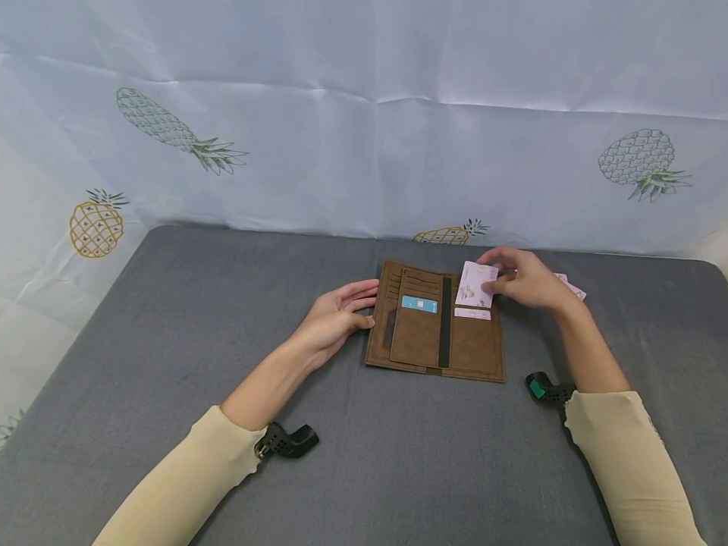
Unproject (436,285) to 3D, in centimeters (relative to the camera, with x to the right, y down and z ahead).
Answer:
(11.5, 2.2, 54.3)

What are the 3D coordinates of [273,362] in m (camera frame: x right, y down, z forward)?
(-0.101, 0.112, 0.403)

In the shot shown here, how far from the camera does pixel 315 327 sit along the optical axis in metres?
0.433

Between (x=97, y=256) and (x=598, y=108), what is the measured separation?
79.0cm

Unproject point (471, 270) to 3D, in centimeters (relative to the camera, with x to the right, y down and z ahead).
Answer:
(17.0, -0.4, 53.8)

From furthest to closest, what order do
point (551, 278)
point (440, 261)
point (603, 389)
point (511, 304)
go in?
point (440, 261) → point (511, 304) → point (551, 278) → point (603, 389)

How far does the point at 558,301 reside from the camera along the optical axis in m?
0.412

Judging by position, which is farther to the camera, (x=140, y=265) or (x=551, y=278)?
(x=140, y=265)

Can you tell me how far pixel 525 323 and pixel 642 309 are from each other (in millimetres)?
200

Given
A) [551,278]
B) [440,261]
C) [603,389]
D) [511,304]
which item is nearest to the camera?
[603,389]

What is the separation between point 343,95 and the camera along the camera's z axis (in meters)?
0.394

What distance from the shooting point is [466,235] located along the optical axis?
23.29 inches

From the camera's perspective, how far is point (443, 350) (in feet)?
1.587

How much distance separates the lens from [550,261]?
0.600m

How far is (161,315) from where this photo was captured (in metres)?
0.540

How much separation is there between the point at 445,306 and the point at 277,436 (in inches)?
11.48

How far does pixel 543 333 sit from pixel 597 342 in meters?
0.112

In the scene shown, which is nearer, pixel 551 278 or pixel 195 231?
pixel 551 278

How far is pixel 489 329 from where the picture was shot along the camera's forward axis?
50.2 cm

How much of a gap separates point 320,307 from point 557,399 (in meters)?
0.322

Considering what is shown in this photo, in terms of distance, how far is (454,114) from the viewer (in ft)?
1.316

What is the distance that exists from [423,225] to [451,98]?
24.4 centimetres

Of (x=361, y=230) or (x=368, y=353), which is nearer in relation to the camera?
(x=368, y=353)
